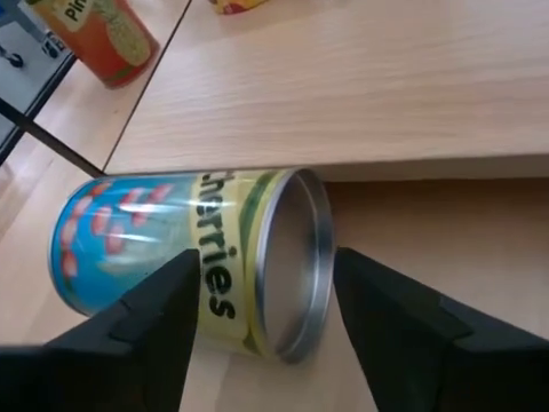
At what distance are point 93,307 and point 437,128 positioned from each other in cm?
13.6

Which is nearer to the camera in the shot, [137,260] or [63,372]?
[63,372]

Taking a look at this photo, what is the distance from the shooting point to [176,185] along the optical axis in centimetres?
12.6

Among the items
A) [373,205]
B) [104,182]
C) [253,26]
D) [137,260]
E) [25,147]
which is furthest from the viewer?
[25,147]

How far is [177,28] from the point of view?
0.242 metres

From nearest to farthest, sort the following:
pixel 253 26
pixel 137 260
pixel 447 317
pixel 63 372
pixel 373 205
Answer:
pixel 63 372 < pixel 447 317 < pixel 137 260 < pixel 373 205 < pixel 253 26

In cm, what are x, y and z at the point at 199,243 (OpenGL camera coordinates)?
(-2.2, -1.1, -11.0)

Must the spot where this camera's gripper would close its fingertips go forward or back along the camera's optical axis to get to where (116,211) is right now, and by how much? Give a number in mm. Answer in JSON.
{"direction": "forward", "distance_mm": 19}

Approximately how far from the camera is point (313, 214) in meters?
0.143

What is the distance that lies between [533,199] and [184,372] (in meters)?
0.139

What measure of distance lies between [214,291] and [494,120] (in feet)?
0.324

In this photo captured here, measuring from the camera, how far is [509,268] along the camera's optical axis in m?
0.138

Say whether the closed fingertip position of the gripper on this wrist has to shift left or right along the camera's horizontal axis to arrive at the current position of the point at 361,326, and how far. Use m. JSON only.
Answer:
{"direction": "right", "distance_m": 0.020}

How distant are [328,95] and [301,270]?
0.232ft

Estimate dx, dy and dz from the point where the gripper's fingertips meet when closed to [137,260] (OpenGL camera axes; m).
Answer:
(-0.045, 0.001, -0.010)

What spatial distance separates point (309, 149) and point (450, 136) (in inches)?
1.82

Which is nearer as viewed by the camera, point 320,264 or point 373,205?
point 320,264

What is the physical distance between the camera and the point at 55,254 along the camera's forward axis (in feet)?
0.444

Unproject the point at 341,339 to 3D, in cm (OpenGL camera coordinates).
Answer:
(2.5, -5.1, -14.6)

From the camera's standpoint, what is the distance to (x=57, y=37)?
0.965 feet

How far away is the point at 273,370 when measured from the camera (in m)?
0.149

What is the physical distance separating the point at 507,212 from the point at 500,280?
28mm

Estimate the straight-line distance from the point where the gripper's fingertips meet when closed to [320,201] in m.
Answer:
0.042

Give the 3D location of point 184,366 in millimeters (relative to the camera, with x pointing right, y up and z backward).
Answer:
(-20, -36, -82)

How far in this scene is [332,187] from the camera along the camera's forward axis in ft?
0.607

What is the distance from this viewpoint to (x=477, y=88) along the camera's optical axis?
12.8 centimetres

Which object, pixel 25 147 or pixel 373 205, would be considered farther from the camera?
pixel 25 147
